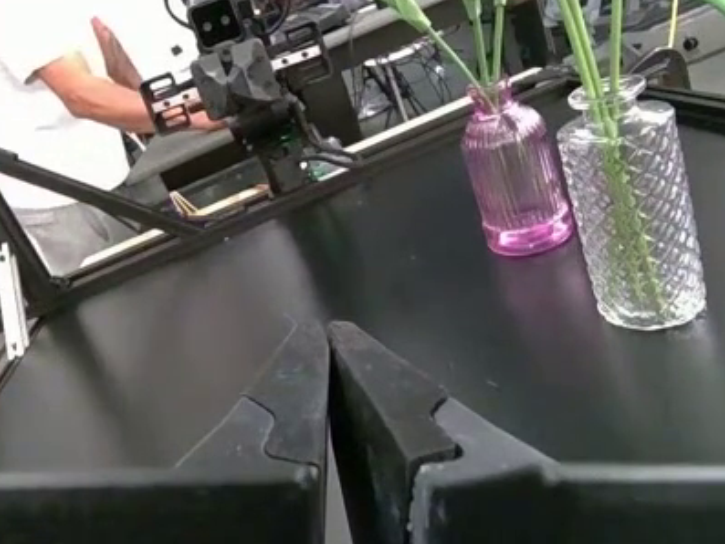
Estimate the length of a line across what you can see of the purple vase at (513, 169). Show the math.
Physical size ≈ 12.3 cm
Endpoints: (492, 90), (535, 252)
Size in pixels = √((535 − 492)² + (252 − 90)²) = 168 px
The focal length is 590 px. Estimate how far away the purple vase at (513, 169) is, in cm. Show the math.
Distance = focal length × physical size / size in pixels = 590 × 12.3 / 168 = 43.2 cm
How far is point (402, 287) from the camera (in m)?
0.477
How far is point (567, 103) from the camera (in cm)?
69.4
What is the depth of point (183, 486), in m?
0.035
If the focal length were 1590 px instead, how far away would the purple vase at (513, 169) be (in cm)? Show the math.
Distance = focal length × physical size / size in pixels = 1590 × 12.3 / 168 = 116.4 cm
